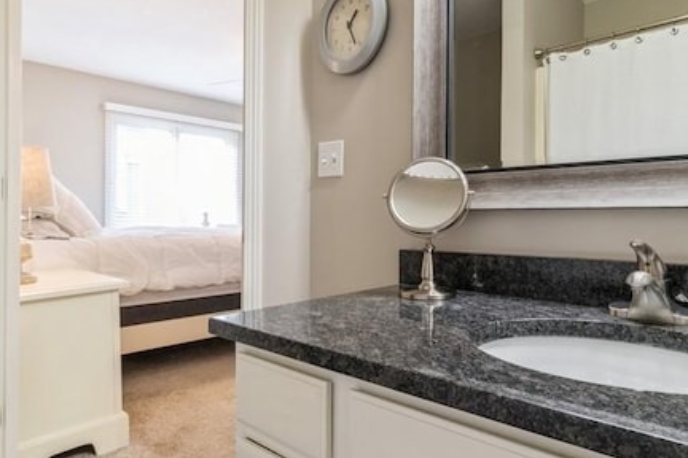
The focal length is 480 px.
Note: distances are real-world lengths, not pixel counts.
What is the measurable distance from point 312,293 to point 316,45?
79cm

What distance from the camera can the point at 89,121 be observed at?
4.90 meters

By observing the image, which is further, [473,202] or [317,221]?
[317,221]

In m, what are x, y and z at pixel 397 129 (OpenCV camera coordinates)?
(0.15, -0.27, 1.30)

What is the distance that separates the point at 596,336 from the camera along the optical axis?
78 centimetres

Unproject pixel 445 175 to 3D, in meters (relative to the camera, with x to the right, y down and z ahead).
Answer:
(0.24, -0.12, 1.09)

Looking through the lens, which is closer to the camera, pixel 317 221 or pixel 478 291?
pixel 478 291

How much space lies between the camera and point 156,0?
3087 millimetres

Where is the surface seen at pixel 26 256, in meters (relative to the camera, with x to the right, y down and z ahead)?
(-1.28, 0.11, 2.13)

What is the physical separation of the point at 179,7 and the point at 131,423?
2.44 metres

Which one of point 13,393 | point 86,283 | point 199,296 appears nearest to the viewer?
point 13,393

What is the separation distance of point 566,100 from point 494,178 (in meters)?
0.22

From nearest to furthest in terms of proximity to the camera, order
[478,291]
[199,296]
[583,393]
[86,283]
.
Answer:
[583,393] → [478,291] → [86,283] → [199,296]

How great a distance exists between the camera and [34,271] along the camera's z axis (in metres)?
2.44

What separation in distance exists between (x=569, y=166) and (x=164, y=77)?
470 centimetres

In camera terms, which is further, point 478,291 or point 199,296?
point 199,296

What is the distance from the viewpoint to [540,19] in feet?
3.37

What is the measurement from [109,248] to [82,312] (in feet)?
2.55

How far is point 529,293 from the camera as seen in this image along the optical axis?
100cm

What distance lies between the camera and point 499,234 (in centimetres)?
110

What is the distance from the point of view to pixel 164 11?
326 centimetres

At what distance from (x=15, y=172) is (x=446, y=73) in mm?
1388

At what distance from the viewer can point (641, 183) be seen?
2.81ft
